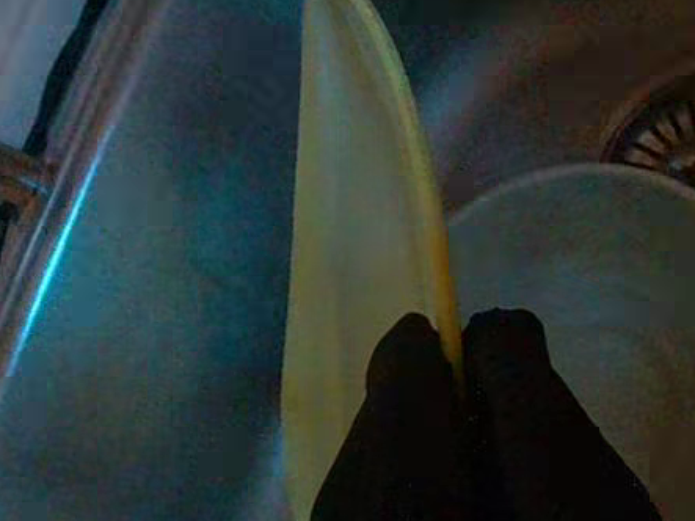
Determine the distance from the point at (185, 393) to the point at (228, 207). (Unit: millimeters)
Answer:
Looks like 100 mm.
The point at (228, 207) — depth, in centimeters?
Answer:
Approximately 33.9 cm.
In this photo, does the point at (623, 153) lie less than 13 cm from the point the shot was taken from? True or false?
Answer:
False
